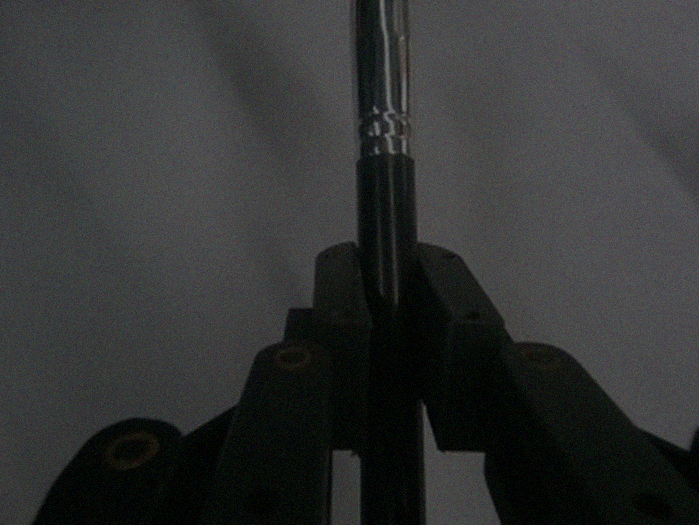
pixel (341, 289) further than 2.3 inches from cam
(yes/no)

Yes.

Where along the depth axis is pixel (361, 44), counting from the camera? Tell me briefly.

About 3.7 inches from the camera.

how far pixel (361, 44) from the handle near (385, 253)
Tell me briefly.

Roughly 1.6 inches in a straight line.

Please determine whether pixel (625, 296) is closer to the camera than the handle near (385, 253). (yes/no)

No.

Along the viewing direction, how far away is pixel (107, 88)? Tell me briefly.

7.1 inches.

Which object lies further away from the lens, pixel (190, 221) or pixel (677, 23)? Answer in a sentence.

I'd go with pixel (677, 23).

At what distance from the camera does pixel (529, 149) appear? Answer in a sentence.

Its depth is about 7.5 inches.

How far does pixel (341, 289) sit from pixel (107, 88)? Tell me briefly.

5.9 inches or so.

